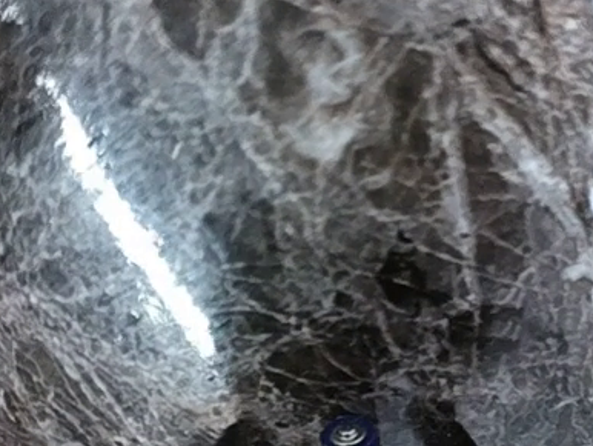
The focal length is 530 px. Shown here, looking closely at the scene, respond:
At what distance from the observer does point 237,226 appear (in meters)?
0.08

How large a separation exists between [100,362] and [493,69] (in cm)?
8.8

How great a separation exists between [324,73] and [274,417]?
6.4 centimetres

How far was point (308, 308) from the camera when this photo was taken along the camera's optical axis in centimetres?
8.8

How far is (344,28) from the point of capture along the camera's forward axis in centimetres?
7.2

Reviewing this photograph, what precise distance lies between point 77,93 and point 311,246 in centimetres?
4.6

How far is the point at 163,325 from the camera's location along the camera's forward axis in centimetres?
9.3

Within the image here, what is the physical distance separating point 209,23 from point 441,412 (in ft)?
0.26

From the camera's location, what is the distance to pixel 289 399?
0.314 feet

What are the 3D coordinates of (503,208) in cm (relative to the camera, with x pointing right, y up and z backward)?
(3.3, 0.2, -7.9)

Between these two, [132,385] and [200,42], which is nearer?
[200,42]

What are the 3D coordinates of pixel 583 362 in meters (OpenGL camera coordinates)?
(0.054, -0.028, -0.088)

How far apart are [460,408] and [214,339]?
4.8 cm

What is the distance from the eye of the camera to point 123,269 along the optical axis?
89 millimetres

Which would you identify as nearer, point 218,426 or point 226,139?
point 226,139

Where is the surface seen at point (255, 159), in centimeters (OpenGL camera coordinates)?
(-0.6, 1.0, -8.0)

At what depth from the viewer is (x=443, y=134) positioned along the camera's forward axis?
76 mm

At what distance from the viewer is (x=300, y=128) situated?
0.08m

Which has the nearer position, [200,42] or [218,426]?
[200,42]

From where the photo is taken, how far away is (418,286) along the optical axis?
0.280 feet

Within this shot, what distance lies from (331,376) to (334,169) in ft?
0.12
